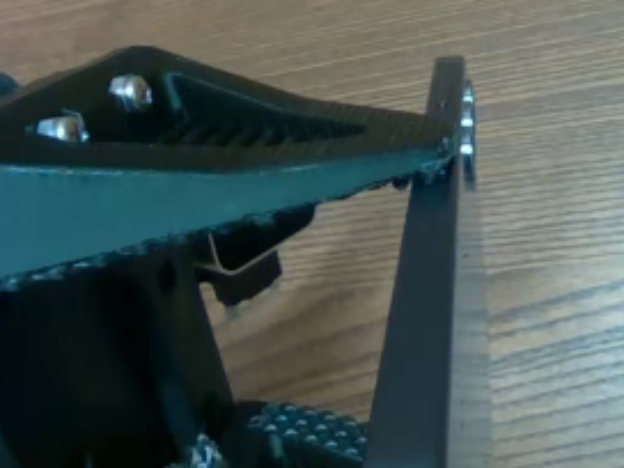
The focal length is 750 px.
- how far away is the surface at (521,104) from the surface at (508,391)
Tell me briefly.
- Best guess: 0.149 metres.
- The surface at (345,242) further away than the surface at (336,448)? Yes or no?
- Yes
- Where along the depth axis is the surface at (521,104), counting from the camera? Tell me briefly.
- Roughly 0.379 metres.
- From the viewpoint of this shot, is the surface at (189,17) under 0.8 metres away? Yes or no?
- Yes
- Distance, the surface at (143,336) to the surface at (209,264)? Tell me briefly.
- Best guess: 0.037 metres.
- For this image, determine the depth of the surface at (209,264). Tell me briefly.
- 0.211 metres or so.
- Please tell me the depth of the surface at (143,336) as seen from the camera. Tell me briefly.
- The camera is 0.179 metres from the surface at (143,336).
